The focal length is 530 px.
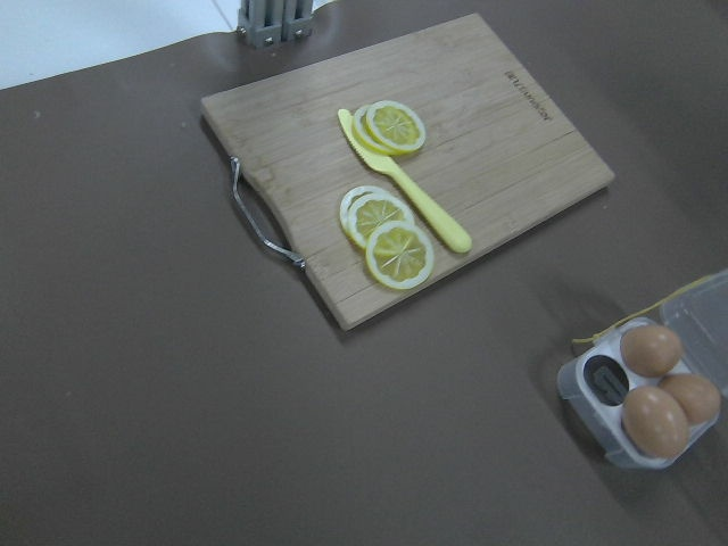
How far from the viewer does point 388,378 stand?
41.2cm

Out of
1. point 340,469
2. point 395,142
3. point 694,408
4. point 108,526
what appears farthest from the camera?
point 395,142

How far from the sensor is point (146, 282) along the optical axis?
1.310 feet

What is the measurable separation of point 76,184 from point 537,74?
479mm

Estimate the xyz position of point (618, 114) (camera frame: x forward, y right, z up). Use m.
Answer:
(0.594, 0.285, 0.182)

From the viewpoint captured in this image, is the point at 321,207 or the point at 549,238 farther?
the point at 549,238

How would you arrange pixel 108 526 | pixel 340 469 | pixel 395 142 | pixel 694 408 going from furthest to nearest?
pixel 395 142, pixel 694 408, pixel 340 469, pixel 108 526

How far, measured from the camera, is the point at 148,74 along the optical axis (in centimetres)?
47.5

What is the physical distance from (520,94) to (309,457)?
1.348 ft

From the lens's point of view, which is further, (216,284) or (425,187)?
(425,187)

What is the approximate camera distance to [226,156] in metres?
0.459

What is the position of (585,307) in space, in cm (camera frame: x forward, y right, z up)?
(48.0, 20.0, -2.9)

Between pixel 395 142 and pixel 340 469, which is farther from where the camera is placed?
pixel 395 142

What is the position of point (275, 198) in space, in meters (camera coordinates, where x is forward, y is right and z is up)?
(0.434, -0.073, 0.064)

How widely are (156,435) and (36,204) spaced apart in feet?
0.663

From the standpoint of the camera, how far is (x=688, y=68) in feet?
2.155

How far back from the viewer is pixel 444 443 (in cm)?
40.1

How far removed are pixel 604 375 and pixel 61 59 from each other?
53.1 centimetres

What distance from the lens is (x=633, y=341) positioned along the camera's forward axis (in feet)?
1.386

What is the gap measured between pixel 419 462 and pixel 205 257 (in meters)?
0.227

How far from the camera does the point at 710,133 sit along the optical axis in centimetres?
61.7

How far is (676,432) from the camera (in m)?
0.383

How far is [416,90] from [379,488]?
1.192ft
